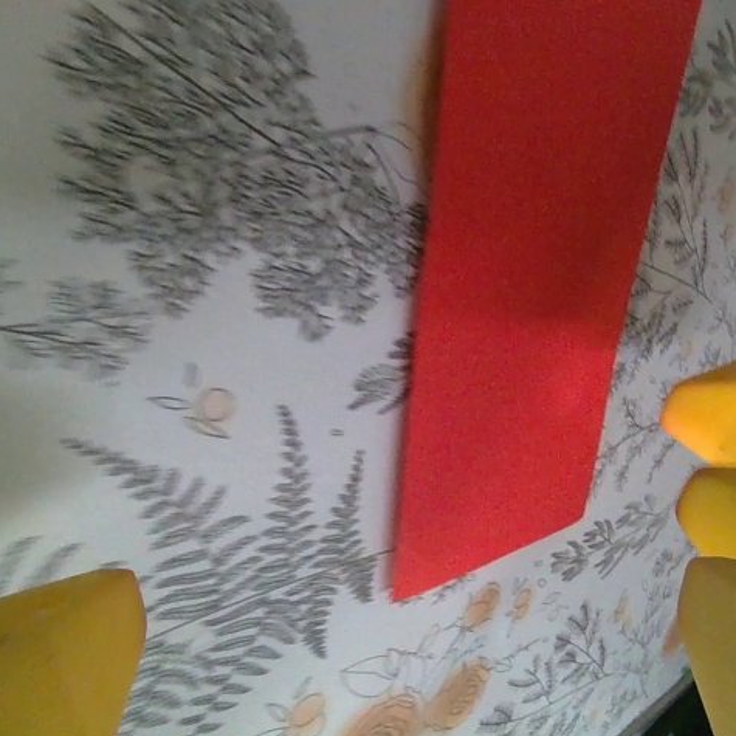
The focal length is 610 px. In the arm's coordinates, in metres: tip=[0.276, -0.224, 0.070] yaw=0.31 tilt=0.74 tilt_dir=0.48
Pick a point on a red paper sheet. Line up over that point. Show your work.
Red paper sheet: pixel (560, 89)
Spot straight below the gripper: (239, 470)
Offset right in the picture ≈ 0.103 m
Offset up in the picture ≈ 0.082 m
Picture right, in the arm's axes = (cos(yaw), sin(yaw)) = (cos(0.31), sin(0.31)) = (0.952, 0.305)
Picture up, in the arm's axes = (-sin(yaw), cos(yaw)) = (-0.305, 0.952)
Move = offset right × picture right + offset up × picture up = 0.103 × (0.952, 0.305) + 0.082 × (-0.305, 0.952) = (0.073, 0.109) m
New position = tip + move = (0.276, -0.224) + (0.073, 0.109) = (0.349, -0.115) m
Distance to move = √(0.073² + 0.109²) = 0.131 m
Already lined up (within 0.02 m)? 0.131 ≥ 0.02, so no
